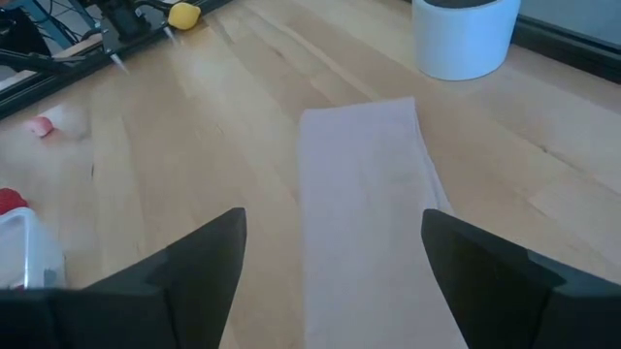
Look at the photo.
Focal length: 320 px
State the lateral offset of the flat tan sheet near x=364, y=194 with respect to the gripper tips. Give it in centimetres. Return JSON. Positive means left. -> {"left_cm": -3.1}
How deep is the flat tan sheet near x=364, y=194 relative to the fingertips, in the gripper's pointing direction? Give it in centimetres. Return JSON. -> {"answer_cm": 14.2}
